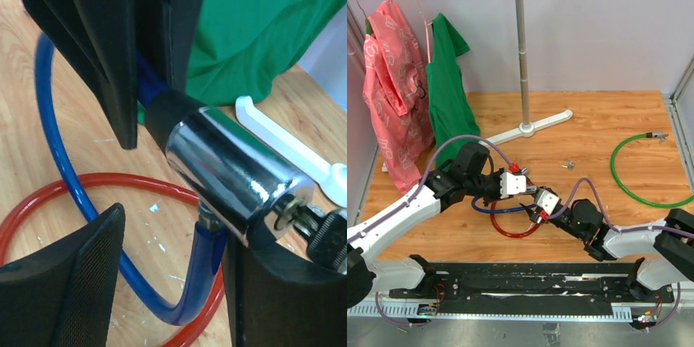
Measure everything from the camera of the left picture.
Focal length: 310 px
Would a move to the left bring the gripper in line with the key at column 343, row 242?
nope

